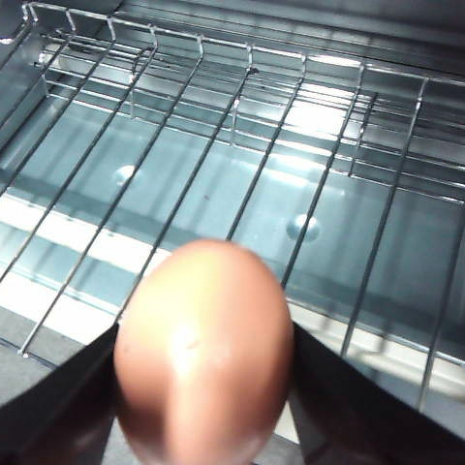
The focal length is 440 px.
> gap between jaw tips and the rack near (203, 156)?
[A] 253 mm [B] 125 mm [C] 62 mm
B
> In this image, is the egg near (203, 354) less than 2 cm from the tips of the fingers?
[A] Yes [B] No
B
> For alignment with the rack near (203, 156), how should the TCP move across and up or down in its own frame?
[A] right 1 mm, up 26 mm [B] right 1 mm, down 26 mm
A
